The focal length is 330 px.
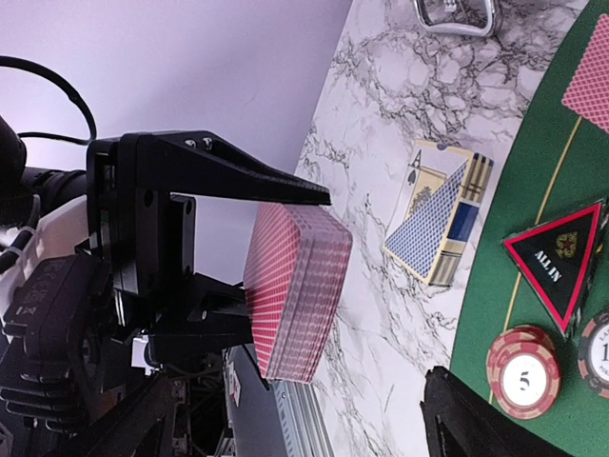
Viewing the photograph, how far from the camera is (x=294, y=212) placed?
120mm

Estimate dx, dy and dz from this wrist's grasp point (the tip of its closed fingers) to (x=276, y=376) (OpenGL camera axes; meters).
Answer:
(-0.009, -0.005, -0.023)

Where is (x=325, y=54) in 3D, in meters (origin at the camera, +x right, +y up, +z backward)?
(0.050, 0.290, -0.503)

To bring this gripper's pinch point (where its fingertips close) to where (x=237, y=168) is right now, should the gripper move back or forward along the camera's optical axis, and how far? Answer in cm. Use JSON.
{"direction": "forward", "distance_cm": 3.2}

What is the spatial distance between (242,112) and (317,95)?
0.439 feet

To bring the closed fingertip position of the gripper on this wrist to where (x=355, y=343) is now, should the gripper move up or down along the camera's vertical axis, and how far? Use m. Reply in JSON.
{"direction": "down", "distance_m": 0.062}

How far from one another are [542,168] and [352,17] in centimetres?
39.8

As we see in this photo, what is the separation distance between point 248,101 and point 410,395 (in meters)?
0.491

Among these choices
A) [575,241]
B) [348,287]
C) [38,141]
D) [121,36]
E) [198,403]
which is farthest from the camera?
[198,403]

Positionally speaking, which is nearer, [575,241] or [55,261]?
[55,261]

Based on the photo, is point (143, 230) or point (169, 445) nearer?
point (169, 445)

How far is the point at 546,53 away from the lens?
5.48 inches

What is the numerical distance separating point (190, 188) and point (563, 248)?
168mm

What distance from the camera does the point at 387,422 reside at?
0.230m

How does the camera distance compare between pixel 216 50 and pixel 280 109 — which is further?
pixel 280 109

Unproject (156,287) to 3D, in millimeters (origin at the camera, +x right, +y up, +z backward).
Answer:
(-68, -30, -149)

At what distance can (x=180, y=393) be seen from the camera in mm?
2895

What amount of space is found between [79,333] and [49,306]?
0.011 m

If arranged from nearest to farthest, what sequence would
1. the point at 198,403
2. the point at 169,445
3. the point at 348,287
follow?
1. the point at 169,445
2. the point at 348,287
3. the point at 198,403

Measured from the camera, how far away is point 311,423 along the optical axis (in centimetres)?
35.5

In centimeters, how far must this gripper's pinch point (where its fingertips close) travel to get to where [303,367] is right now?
2.1

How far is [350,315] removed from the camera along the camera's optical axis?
0.320 metres

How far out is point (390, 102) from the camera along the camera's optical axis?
0.307m

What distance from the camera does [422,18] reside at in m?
0.241

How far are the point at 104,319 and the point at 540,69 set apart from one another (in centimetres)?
25.0

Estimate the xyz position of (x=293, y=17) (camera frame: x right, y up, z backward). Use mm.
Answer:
(-5, 338, -460)

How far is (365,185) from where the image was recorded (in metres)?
0.334
